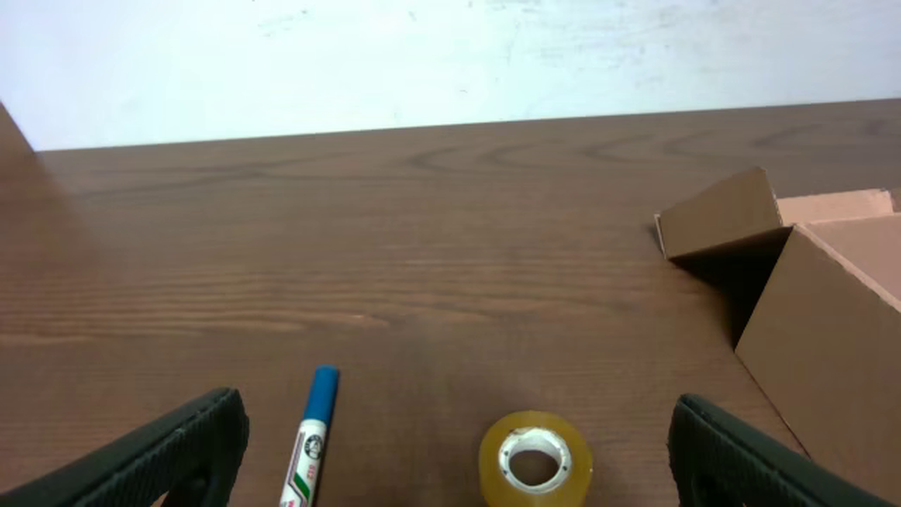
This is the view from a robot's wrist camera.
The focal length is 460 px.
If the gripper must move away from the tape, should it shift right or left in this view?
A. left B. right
A.

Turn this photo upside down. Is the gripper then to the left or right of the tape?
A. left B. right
B.

